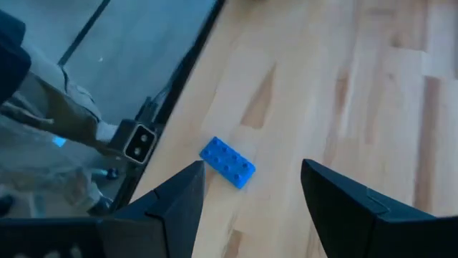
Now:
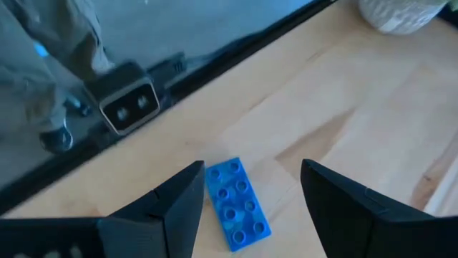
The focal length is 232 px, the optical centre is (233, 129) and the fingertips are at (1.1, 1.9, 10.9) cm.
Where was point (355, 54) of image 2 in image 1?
[260, 25]
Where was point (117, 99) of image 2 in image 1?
[129, 143]
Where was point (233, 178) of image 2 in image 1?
[218, 149]
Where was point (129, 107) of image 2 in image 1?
[139, 145]
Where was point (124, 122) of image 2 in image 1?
[141, 155]
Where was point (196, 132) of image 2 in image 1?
[185, 136]
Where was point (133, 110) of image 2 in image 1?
[141, 145]
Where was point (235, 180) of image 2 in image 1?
[219, 150]
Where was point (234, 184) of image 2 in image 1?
[219, 152]
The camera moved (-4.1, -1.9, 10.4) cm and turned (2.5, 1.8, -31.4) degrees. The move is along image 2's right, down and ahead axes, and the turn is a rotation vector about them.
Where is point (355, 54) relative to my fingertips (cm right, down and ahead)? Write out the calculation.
Same point in image 1: (260, 25)
Lens distortion: small
Without the rotation = (260, 25) rotated by (-2.5, -1.8, 31.4) degrees = (299, 64)
Shift in x = 299 − 355 = -56 px
Pixels from centre = 299 − 233 = 66 px
Depth = (focal length × move right − pixels from centre × move ahead) ÷ shift = (232 × (-4.1) − 66 × 10.4) ÷ (-56) = (-951.2 − 686.4) ÷ (-56) = -1637.6 ÷ (-56) = 29.2 cm
Right of the camera = (x − centre x) × depth ÷ focal length = (355 − 233) × 29.2 ÷ 232 = 15.4 cm
Down from the camera = (y − centre y) × depth ÷ focal length = (54 − 129) × 29.2 ÷ 232 = -9.4 cm
Offset = (right, down, depth) − fingertips = (15.4, -9.4, 29.2) − (1.1, 1.9, 10.9) = (14.3, -11.3, 18.3) cm
Would the fingertips close on that exact spot? no
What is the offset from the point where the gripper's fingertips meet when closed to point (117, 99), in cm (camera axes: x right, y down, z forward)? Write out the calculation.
Same point in image 1: (129, 143)
Lens distortion: small
Without the rotation = (129, 143) rotated by (-2.5, -1.8, 31.4) degrees = (126, 94)
Shift in x = 126 − 117 = 9 px, too small to triangulate
Estimated depth ≈ 17.0 cm
Right of the camera = (x − centre x) × depth ÷ focal length = (117 − 233) × 17.0 ÷ 232 = -8.5 cm
Down from the camera = (y − centre y) × depth ÷ focal length = (99 − 129) × 17.0 ÷ 232 = -2.2 cm
Offset = (right, down, depth) − fingertips = (-8.5, -2.2, 17.0) − (1.1, 1.9, 10.9) = (-9.6, -4.1, 6.1) cm
Would the fingertips close on that exact spot? no
